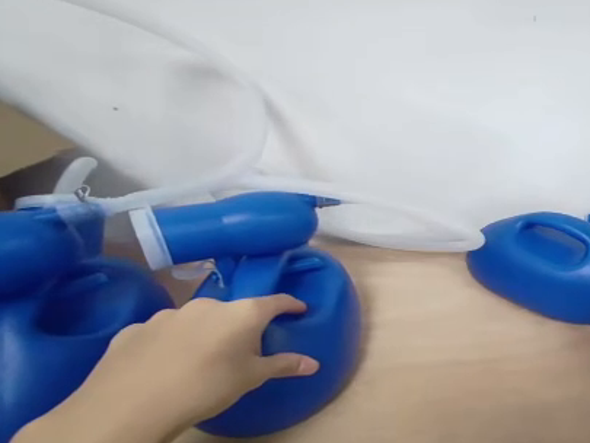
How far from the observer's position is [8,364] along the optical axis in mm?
382

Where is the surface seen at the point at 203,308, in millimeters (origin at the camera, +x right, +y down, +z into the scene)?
(-48, 68, 313)

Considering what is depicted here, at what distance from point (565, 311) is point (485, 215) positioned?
0.26 meters

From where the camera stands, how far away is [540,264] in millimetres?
427

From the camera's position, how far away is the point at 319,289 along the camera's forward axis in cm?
42.2

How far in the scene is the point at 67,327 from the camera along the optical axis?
0.41m

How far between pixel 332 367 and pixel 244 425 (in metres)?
0.08

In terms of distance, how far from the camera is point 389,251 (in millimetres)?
599

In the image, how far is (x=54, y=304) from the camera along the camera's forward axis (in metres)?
0.41

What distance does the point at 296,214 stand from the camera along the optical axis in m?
0.41

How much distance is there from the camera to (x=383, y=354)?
43.2 cm

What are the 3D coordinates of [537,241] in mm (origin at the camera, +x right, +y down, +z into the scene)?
(246, 29, 429)

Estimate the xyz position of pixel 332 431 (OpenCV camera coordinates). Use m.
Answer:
(0.029, 0.217, 0.370)

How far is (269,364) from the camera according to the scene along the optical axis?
0.32 m
